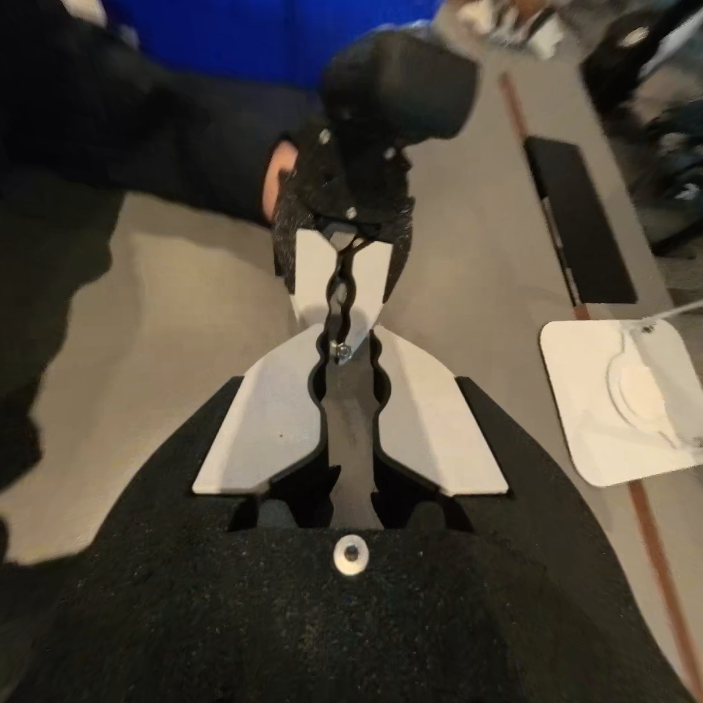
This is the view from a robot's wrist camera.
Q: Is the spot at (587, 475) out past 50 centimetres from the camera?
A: No.
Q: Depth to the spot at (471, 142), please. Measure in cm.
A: 37.8
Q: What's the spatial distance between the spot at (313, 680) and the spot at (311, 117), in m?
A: 0.214
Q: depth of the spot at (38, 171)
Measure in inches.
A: 9.2
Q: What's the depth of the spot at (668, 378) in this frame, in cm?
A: 34.5
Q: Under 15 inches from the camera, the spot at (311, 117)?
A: Yes.
